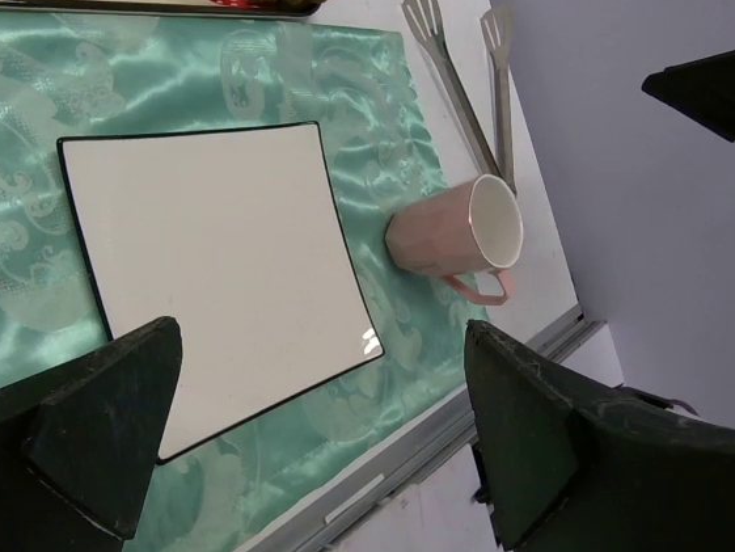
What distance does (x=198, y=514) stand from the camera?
1.126ft

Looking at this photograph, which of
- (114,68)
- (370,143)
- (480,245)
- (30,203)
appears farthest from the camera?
(370,143)

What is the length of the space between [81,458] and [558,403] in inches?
3.31

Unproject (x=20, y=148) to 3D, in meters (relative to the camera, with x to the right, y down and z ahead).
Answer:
(-0.212, -0.078, 0.299)

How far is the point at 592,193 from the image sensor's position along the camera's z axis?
780 mm

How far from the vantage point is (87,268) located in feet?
1.027

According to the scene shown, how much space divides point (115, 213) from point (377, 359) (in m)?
0.261

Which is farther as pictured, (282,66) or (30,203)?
(282,66)

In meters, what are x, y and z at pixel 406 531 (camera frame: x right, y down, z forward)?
(0.036, 0.236, 0.476)

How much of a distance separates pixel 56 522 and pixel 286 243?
34.3 centimetres

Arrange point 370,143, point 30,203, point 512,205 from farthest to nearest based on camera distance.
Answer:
point 370,143 > point 512,205 > point 30,203

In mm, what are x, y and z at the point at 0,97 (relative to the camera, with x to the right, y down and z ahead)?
(-222, -108, 295)

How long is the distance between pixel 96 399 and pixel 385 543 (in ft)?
1.400

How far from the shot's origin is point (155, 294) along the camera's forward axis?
33.9 cm

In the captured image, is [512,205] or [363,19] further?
[363,19]

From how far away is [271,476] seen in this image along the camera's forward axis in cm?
38.5

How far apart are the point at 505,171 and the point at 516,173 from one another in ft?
0.109

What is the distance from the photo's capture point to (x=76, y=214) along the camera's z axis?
30.9 centimetres

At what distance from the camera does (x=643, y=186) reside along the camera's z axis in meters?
0.734

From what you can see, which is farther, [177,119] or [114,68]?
[177,119]

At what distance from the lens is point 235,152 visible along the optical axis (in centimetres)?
39.5

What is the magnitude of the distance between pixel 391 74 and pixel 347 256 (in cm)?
22.7

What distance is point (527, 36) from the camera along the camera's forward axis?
777mm
